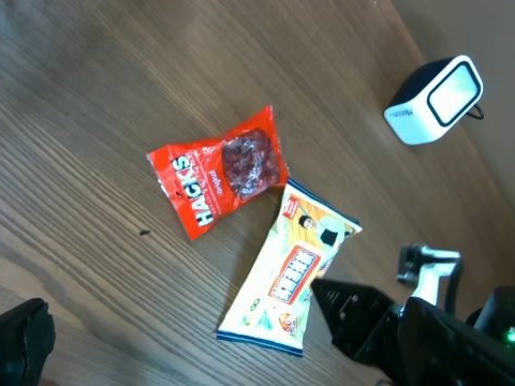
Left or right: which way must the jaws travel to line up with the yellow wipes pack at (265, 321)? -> Right.
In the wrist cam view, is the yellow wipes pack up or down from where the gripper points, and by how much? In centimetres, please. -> Down: 30.4 cm.
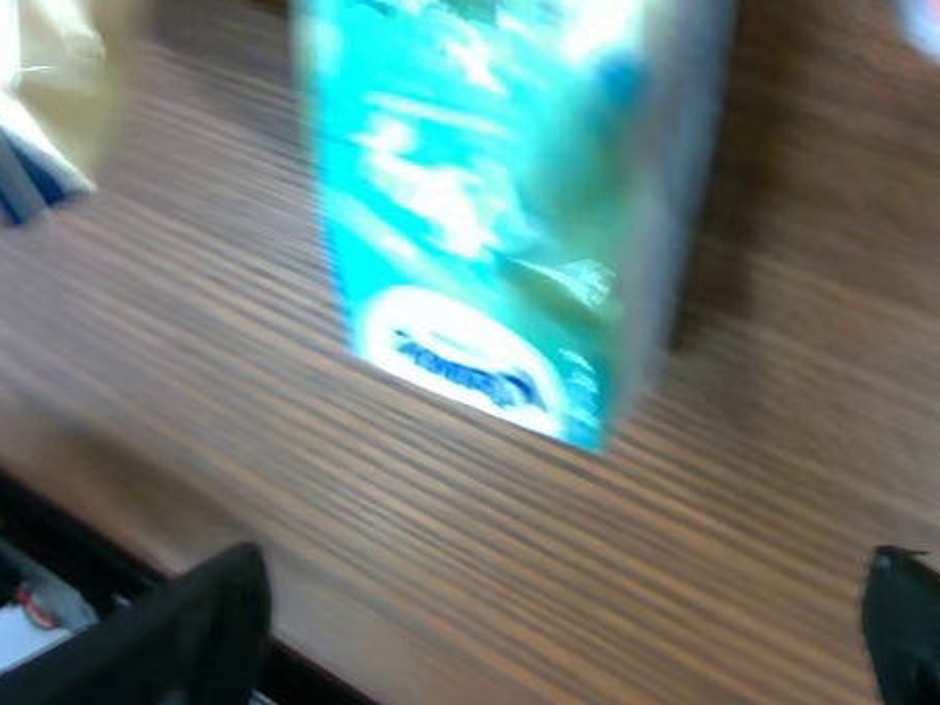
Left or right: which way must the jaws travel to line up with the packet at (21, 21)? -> Left.
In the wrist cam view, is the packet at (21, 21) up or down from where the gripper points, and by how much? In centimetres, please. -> Up: 7.2 cm.
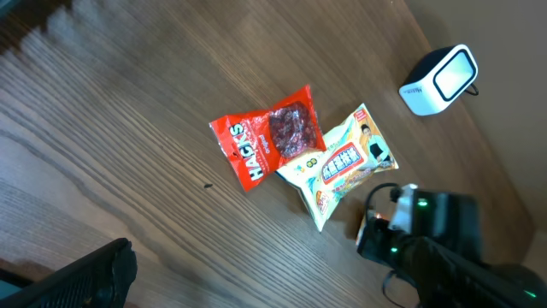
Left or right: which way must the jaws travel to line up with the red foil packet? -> Left.
